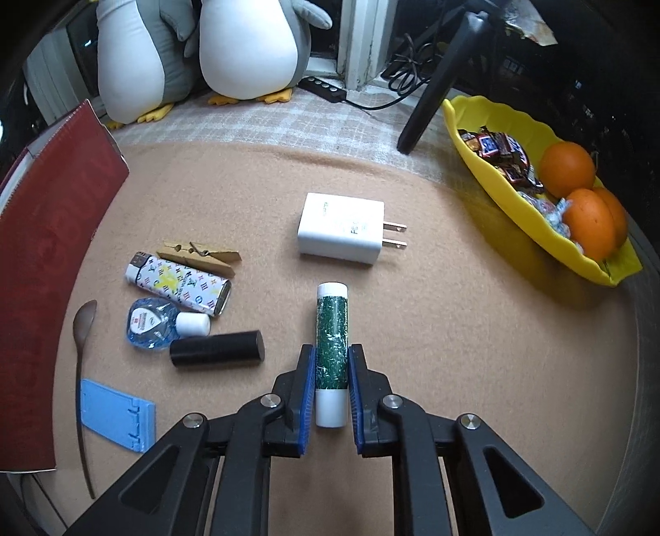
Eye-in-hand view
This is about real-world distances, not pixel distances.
So how far is pixel 273,283 from pixel 529,351?
Around 184 millimetres.
Which one is deeper in the image, pixel 468,313 or pixel 457,461?
Pixel 468,313 is the more distant one.
For this image, is the camera closer to pixel 322,467 or not, when compared with pixel 529,351?
yep
